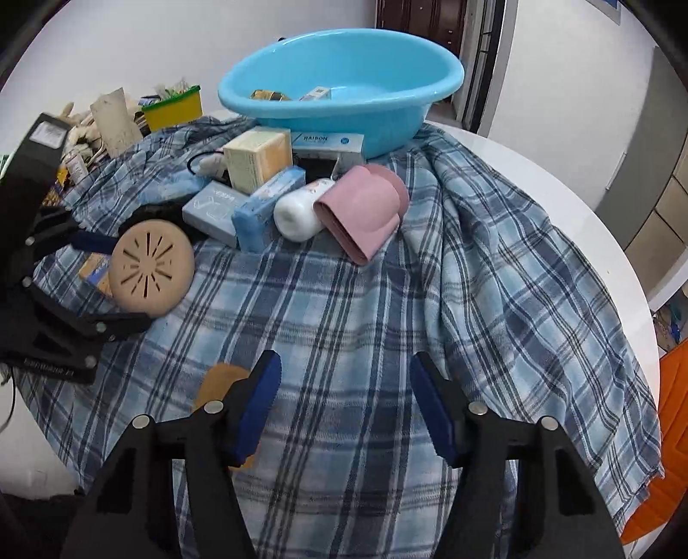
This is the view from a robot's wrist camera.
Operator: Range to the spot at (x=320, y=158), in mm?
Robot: 247 mm
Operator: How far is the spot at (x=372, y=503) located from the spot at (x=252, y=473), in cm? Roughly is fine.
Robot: 7 cm
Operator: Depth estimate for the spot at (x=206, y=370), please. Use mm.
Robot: 154 mm
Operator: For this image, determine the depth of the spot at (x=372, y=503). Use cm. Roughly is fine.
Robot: 11 cm
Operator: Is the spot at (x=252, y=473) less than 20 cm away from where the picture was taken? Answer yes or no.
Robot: yes
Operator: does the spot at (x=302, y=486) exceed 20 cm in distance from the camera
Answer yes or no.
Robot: no
